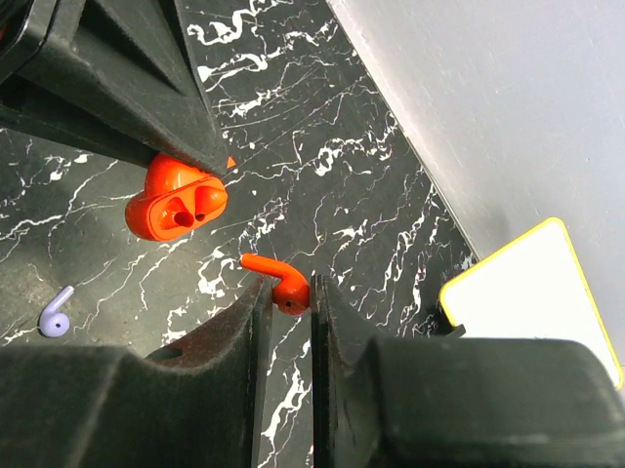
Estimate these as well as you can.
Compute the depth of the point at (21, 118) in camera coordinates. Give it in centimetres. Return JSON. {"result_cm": 13.4}
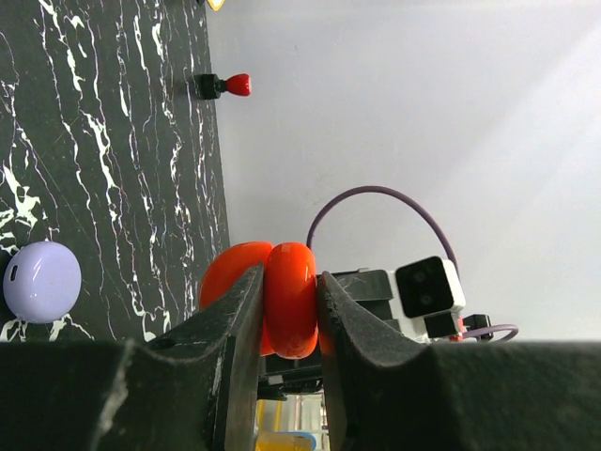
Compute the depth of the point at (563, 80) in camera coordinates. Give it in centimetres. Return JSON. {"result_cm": 65.9}
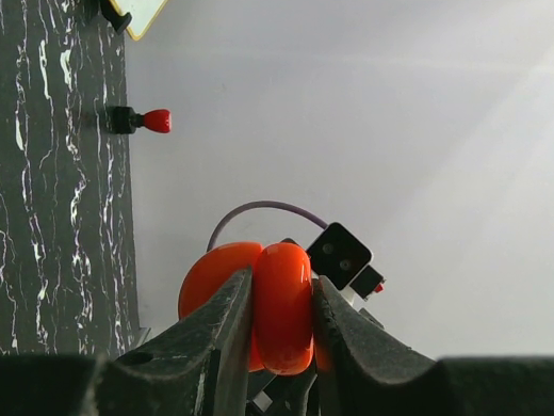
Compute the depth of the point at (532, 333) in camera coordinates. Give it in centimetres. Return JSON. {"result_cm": 83.4}
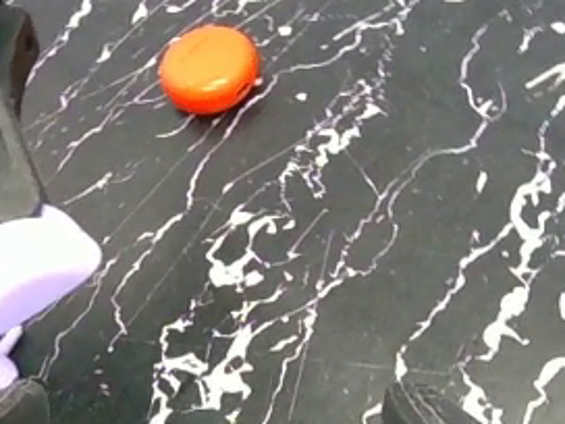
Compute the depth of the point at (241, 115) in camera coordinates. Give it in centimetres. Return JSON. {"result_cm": 41.5}
